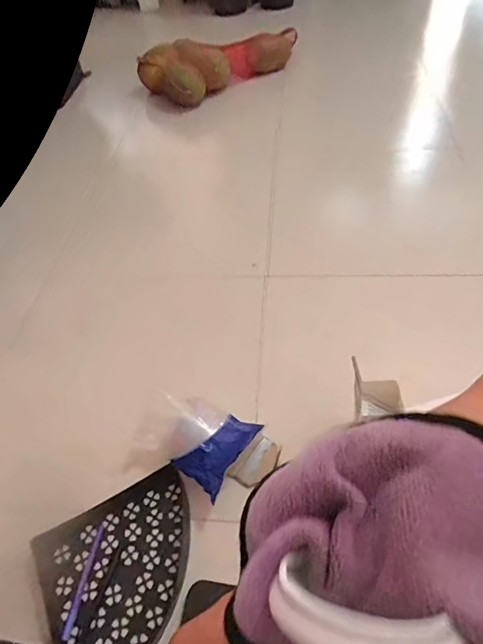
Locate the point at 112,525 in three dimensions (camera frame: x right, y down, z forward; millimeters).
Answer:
(-220, 347, 739)

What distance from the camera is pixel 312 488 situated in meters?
0.180

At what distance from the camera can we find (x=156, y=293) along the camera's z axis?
4.105ft

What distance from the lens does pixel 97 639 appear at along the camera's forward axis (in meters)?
0.648

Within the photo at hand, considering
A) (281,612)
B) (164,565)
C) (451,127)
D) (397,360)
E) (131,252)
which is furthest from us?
(451,127)

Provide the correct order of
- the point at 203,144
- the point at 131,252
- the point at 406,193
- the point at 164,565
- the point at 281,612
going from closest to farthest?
the point at 281,612 < the point at 164,565 < the point at 131,252 < the point at 203,144 < the point at 406,193

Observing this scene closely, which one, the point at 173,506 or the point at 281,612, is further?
the point at 173,506

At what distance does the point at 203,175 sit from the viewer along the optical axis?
1778 mm

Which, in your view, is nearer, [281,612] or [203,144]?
[281,612]

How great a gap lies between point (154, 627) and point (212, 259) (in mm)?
818

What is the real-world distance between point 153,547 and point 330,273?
0.701m

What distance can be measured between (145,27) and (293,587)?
1977 millimetres

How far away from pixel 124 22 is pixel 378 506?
1.987 meters

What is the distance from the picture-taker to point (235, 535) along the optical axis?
0.728 meters

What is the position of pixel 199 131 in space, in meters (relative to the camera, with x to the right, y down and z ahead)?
(-0.151, -0.689, 1.568)

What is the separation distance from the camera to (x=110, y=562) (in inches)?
27.86

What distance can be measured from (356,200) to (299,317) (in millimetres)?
1035

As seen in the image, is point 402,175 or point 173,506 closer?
point 173,506

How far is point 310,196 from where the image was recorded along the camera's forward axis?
6.169ft

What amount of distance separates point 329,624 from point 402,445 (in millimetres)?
72

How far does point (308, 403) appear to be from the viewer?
116.9 centimetres

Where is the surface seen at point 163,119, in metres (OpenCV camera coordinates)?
(-0.294, -0.763, 1.635)

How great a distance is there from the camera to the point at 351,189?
184.8 centimetres
